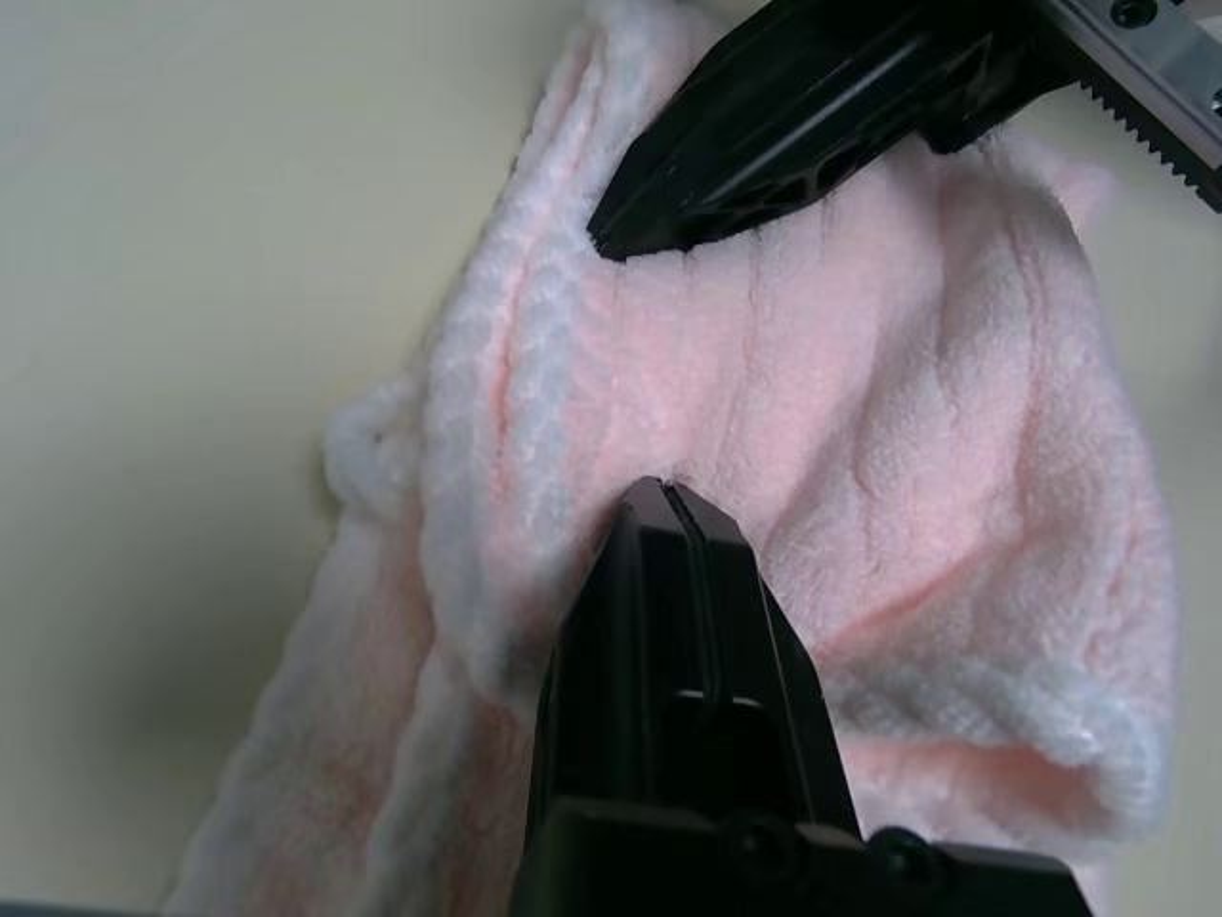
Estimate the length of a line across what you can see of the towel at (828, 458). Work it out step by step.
Real size ≈ 15.3 cm
Opposite edges: (325, 458), (1152, 458)
Size in pixels = 1152 - 325 = 827 px
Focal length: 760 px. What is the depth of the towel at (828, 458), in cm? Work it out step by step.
Depth = focal length · real size / size in pixels = 760 · 15.3 / 827 = 14.1 cm
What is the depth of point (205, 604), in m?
0.137
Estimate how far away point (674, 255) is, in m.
0.158
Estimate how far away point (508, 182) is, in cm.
16.5
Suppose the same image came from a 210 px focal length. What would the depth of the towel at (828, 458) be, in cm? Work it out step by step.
Depth = focal length · real size / size in pixels = 210 · 15.3 / 827 = 3.9 cm
